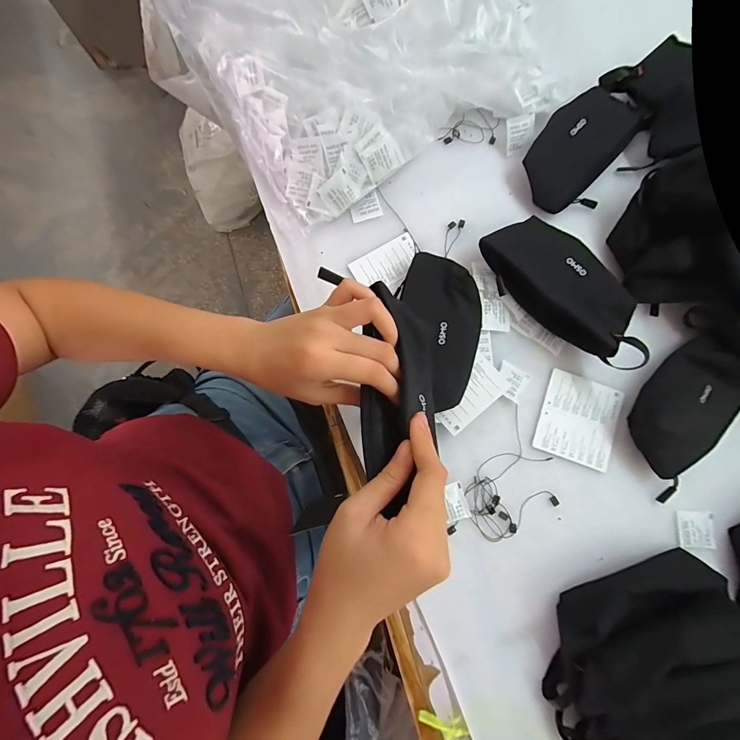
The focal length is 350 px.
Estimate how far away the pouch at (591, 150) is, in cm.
45.6
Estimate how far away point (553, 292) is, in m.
0.39
